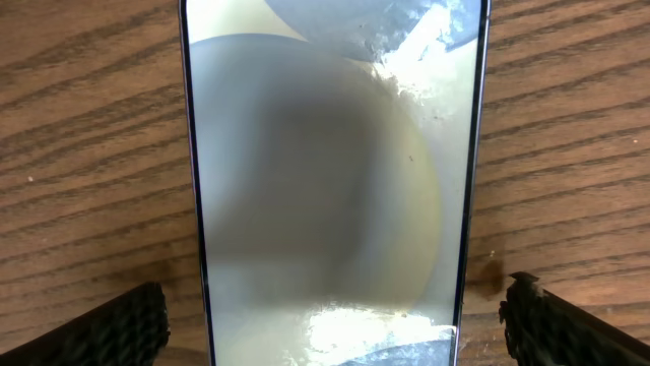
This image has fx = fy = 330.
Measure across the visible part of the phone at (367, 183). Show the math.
True size ≈ 7.9 cm
Edges: (194, 183), (472, 183)
Size in pixels = 472 - 194 = 278 px
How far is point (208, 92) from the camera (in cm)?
8.6
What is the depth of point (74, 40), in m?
0.090
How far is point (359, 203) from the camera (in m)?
0.091
